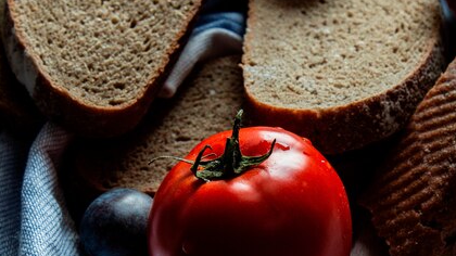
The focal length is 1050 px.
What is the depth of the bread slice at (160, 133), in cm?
42.0
